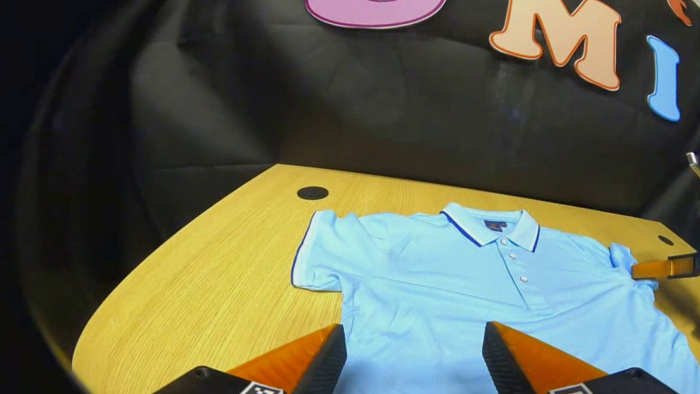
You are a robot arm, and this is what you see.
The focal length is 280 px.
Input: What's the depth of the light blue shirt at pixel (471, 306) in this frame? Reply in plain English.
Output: It's 0.219m away.
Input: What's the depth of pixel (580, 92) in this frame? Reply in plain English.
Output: It's 0.368m away.
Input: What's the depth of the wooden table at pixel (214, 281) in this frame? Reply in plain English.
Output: It's 0.249m away.
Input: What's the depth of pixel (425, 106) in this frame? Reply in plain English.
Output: It's 0.470m away.
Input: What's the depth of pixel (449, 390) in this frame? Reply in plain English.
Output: It's 0.138m away.
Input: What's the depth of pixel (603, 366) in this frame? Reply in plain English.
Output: It's 0.111m away.
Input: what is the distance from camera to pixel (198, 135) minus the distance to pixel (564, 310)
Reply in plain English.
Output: Pixel (198, 135) is farther by 0.346m.
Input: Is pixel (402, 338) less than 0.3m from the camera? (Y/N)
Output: Y.
